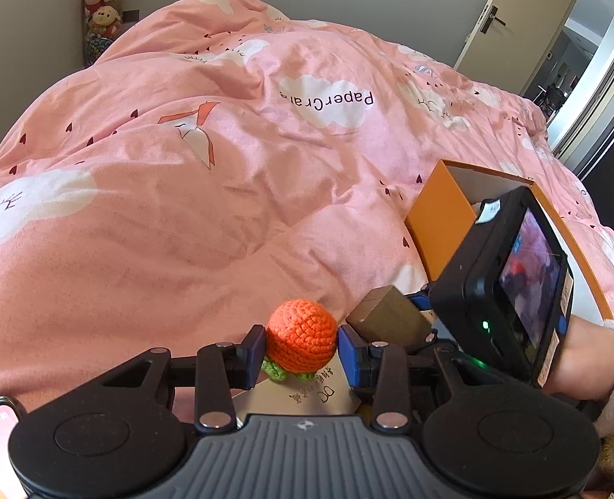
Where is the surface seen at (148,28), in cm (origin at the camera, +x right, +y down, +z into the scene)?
(-35.9, -51.2, 47.6)

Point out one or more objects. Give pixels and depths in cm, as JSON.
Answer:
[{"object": "pink duvet", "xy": [231, 185], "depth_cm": 31.1}]

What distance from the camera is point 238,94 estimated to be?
1.441ft

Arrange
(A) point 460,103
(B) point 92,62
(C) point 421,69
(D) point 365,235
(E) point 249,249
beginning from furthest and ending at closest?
(B) point 92,62, (C) point 421,69, (A) point 460,103, (D) point 365,235, (E) point 249,249

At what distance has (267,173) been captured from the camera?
1.080 feet

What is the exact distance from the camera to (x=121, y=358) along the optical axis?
132 millimetres

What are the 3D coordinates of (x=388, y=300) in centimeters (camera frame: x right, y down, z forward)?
(6.9, 4.3, 24.4)

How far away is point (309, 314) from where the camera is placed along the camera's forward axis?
145 mm

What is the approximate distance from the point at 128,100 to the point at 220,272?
291mm

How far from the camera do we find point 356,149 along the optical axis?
48.2 cm

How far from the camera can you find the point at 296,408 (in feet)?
0.515

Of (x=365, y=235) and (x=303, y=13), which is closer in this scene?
(x=365, y=235)

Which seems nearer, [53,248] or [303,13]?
[53,248]

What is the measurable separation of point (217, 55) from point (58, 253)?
551mm

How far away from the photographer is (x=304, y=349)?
137 mm

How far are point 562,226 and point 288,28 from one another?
916 mm

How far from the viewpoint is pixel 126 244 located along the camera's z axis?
174 millimetres
